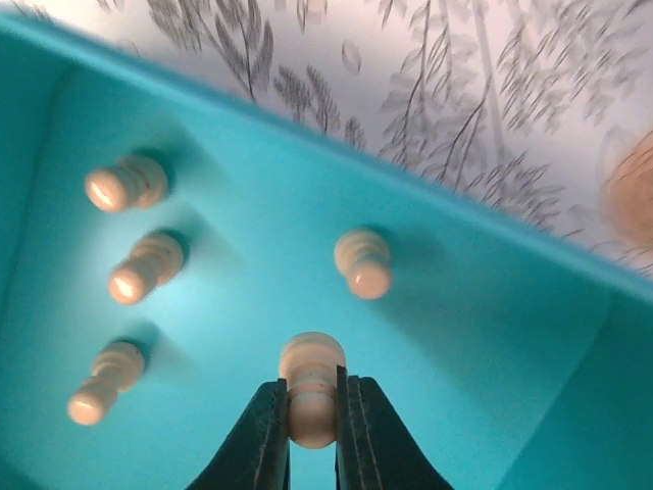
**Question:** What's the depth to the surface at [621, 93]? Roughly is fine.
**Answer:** 13 cm

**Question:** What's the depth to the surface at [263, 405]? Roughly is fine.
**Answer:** 8 cm

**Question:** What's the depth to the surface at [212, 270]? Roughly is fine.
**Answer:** 14 cm

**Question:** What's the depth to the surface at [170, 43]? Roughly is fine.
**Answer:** 12 cm

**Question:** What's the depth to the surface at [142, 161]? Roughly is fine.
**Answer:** 12 cm

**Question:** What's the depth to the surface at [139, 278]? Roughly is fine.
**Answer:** 11 cm

